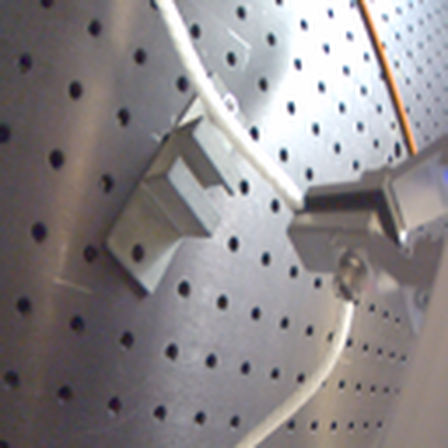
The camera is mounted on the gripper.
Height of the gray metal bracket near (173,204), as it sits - 1.1in
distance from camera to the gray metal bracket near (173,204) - 6.2in
